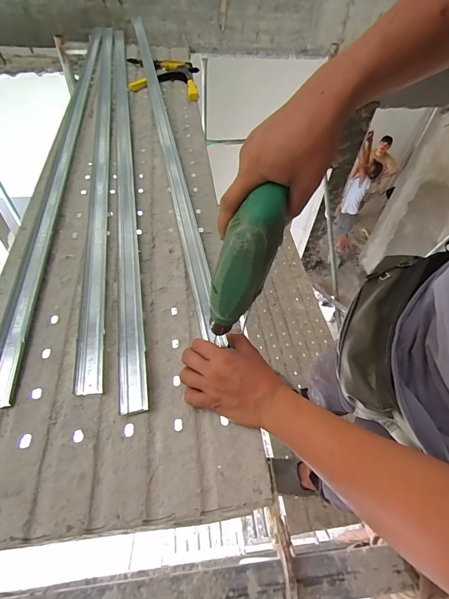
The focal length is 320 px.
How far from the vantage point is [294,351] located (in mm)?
1419

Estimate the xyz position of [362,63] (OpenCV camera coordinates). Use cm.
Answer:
(12.2, -20.9, 28.5)

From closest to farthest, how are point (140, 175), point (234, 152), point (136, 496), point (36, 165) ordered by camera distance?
point (136, 496) < point (140, 175) < point (36, 165) < point (234, 152)

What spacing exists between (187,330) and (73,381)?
0.176m

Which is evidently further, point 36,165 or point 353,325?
point 36,165

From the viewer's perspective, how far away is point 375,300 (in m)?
0.458

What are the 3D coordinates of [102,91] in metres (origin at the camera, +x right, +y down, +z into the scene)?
(-0.387, -0.657, 1.021)

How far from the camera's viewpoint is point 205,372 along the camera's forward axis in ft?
1.363

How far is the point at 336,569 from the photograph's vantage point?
331 millimetres

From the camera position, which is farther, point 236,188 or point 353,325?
point 353,325

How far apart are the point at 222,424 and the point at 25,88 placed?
180.5 cm

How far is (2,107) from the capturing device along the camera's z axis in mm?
1546

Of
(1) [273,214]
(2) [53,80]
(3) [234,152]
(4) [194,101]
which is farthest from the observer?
(3) [234,152]

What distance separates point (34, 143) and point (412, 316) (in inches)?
80.61

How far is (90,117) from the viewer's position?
920mm

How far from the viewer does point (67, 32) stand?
5.058ft

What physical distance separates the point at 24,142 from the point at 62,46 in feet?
2.303

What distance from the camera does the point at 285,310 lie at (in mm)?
1567

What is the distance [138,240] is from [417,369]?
1.679ft

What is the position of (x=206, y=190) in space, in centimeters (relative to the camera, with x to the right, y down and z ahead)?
(-4.3, -25.6, 75.9)

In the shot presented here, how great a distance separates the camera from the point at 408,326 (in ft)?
1.304

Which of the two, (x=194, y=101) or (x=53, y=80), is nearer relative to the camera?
(x=194, y=101)

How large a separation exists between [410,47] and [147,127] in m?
0.773
